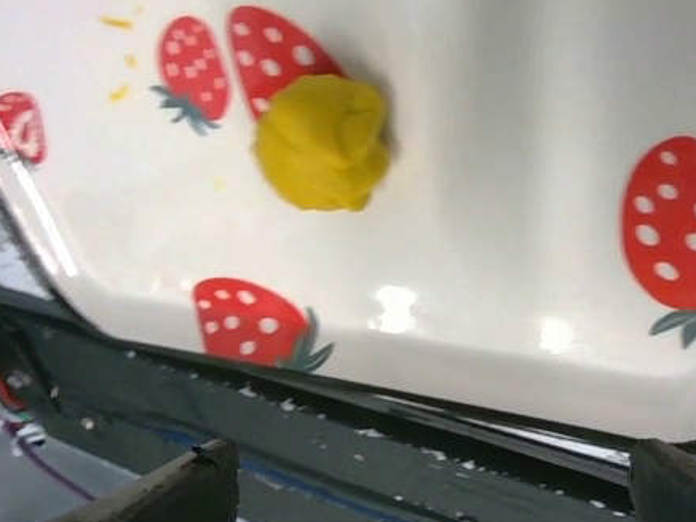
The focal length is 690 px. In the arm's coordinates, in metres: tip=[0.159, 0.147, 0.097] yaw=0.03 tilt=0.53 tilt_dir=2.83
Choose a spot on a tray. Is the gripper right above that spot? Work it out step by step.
Tray: at (559, 281)
Where the gripper would land: (581, 248)
Gap right in the picture ≈ -0.005 m
Gap up in the picture ≈ -0.014 m
Picture right, in the arm's axes = (cos(yaw), sin(yaw)) = (cos(0.03), sin(0.03)) = (1.000, 0.030)
Picture up, in the arm's axes = (-sin(yaw), cos(yaw)) = (-0.030, 1.000)
Move = gap right × picture right + gap up × picture up = -0.005 × (1.000, 0.030) + (-0.014) × (-0.030, 1.000) = (-0.005, -0.014) m
New position = tip + move = (0.159, 0.147) + (-0.005, -0.014) = (0.154, 0.133) m
Length of the move = √((-0.005)² + (-0.014)²) = 0.015 m
Lined up (within 0.02 m)? 0.015 < 0.02, so yes
